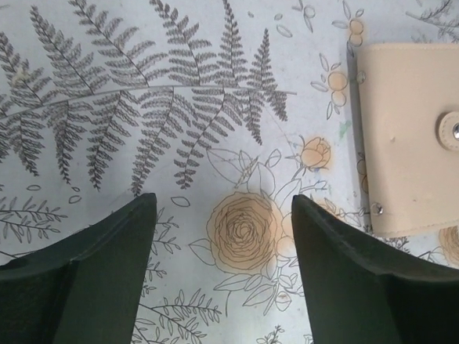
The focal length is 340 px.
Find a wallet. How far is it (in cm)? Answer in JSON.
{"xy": [424, 121], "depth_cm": 18.6}
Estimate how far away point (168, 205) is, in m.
0.157
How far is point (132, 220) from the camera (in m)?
0.114
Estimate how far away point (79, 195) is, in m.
0.146
